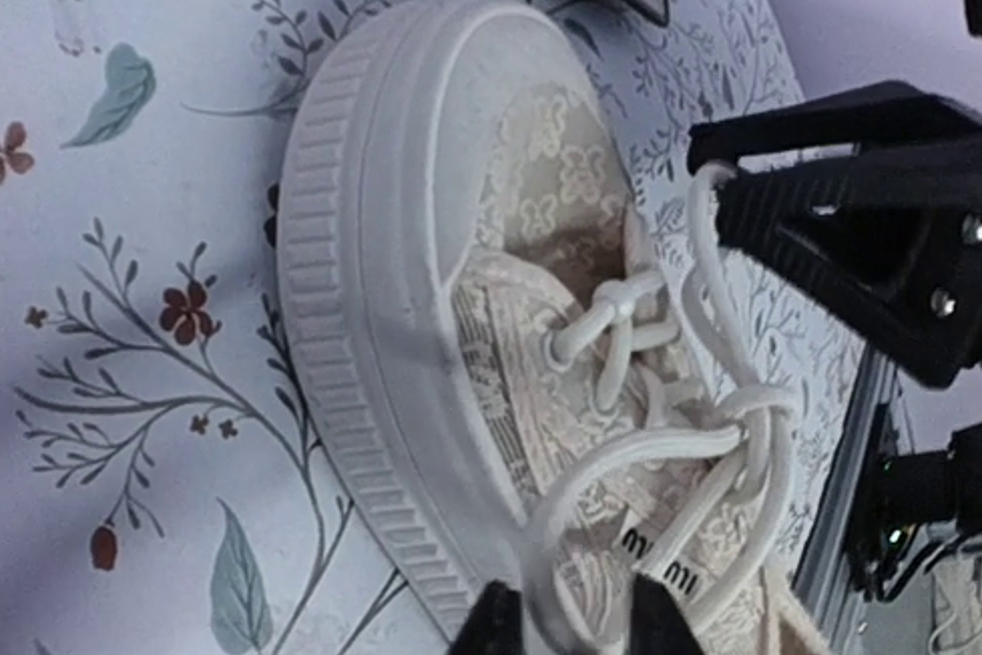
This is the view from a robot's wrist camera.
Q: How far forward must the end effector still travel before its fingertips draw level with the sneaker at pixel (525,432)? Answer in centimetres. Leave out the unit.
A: 3.9
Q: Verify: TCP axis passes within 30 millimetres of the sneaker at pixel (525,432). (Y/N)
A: Y
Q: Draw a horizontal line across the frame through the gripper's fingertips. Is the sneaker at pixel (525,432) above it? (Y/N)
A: Y
